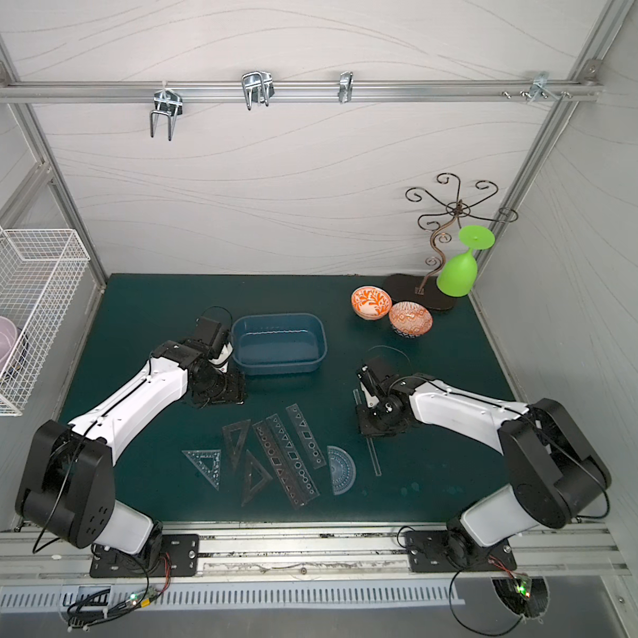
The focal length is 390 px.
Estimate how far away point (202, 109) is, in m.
0.878
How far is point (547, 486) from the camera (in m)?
0.447
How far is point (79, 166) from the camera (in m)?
0.973
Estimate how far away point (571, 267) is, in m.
0.862
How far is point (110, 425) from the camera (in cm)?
47.4
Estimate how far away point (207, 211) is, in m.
1.073
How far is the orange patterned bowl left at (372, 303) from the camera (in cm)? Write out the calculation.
Edges: (350, 303), (393, 303)
Real size ≈ 12.0 cm
Size in the image = 393 - 350 = 43 px
Distance from the camera = focal length * real size / size in the image = 390 * 12.0 / 43 = 108.8 cm
